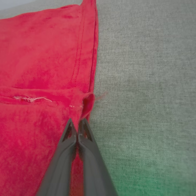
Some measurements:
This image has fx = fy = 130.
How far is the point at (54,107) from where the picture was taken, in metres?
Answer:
0.106
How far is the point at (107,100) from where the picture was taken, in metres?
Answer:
0.114
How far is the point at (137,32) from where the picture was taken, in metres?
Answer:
0.149
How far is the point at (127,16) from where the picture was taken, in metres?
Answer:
0.165
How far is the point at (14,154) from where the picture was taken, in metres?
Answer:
0.090
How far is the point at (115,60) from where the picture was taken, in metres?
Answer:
0.133
